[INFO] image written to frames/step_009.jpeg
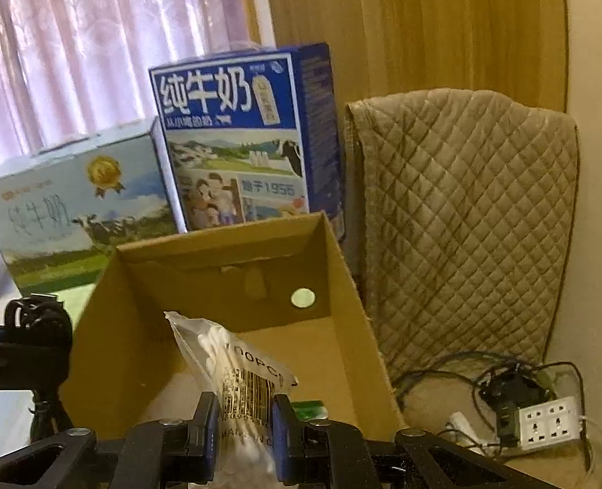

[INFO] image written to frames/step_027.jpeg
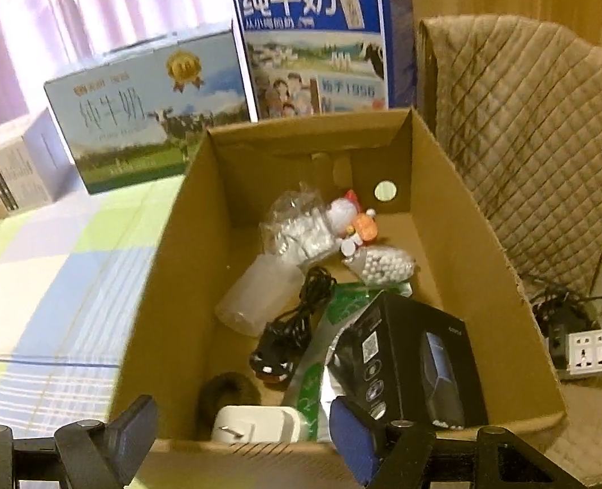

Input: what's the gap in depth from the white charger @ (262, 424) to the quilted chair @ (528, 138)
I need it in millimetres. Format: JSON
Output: {"answer_mm": 367}
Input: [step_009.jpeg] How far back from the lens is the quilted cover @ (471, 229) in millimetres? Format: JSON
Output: {"answer_mm": 654}
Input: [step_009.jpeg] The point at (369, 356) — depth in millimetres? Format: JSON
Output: {"answer_mm": 260}
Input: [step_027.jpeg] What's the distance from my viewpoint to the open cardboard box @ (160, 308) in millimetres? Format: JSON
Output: {"answer_mm": 254}
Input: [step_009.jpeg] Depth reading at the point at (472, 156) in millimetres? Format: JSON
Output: {"answer_mm": 607}
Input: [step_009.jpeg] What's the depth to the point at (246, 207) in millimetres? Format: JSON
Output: {"answer_mm": 563}
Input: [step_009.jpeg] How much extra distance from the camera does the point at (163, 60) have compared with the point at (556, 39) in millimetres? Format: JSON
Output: {"answer_mm": 726}
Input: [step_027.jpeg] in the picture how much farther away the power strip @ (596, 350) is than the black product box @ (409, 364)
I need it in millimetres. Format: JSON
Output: {"answer_mm": 341}
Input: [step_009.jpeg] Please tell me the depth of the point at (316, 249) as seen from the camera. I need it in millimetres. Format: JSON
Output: {"answer_mm": 421}
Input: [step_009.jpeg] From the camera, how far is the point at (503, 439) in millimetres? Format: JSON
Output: {"answer_mm": 574}
